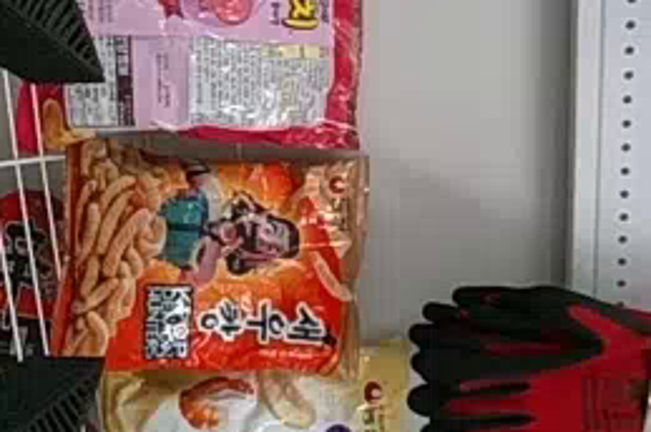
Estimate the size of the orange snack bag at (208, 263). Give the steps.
Real span ≈ 20.2 cm
Endpoints: (68, 252), (356, 275)
Span in the image = √((356 − 68)² + (275 − 252)²) = 289 px
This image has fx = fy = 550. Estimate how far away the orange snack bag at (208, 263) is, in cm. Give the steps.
Depth = focal length × real span ÷ span in the image = 550 × 20.2 ÷ 289 = 38.4 cm
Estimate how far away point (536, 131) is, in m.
0.401
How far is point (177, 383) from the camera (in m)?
0.406
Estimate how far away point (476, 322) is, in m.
0.358
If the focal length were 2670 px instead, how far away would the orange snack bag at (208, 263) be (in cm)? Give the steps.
Depth = focal length × real span ÷ span in the image = 2670 × 20.2 ÷ 289 = 186.6 cm
